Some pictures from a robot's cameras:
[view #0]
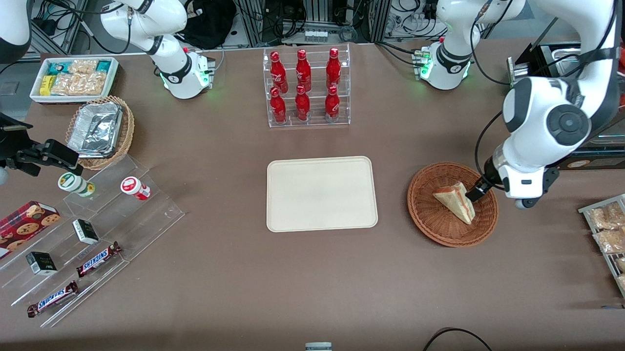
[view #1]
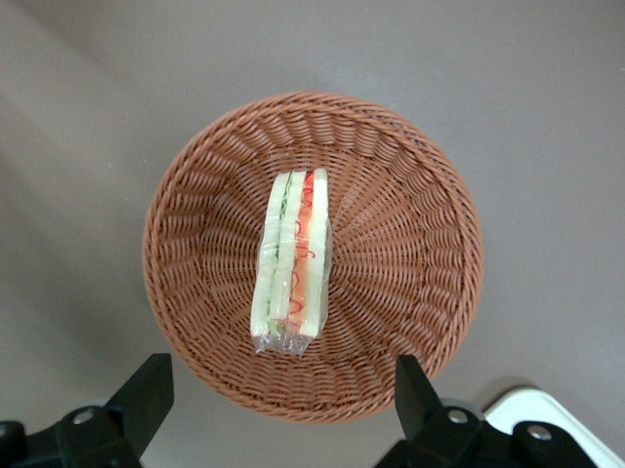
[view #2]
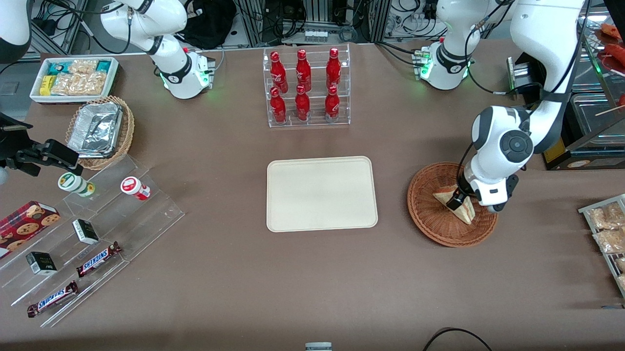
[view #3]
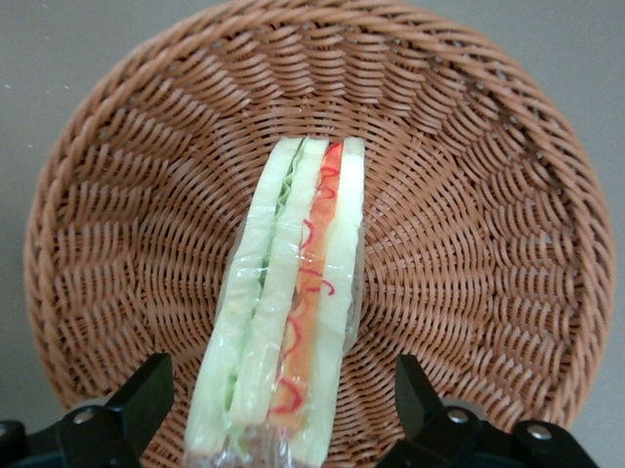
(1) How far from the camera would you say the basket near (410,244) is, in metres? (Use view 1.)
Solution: 0.358m
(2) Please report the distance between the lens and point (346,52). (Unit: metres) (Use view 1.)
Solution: 0.345m
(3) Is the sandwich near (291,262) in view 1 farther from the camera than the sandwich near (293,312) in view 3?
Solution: Yes
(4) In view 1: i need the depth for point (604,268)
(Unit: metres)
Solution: 0.365m
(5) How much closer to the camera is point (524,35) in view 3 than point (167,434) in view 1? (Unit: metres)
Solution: 0.207m
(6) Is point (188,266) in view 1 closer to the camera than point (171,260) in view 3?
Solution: No
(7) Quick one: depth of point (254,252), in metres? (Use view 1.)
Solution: 0.366m
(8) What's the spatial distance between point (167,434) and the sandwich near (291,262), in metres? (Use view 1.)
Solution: 0.293m
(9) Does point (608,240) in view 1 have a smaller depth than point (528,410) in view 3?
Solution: No
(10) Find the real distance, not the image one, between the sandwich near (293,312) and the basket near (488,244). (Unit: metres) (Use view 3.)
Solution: 0.142m
